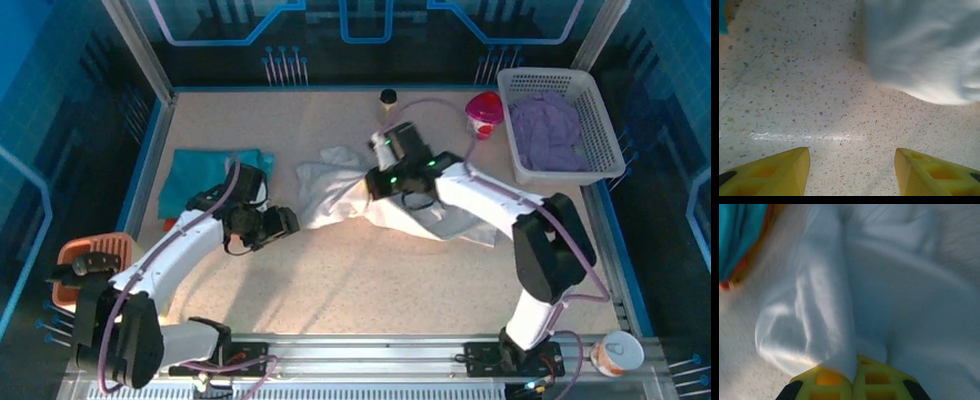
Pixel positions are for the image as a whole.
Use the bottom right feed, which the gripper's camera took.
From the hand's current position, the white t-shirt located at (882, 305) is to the right.
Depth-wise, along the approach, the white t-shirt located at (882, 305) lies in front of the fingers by 10 cm.
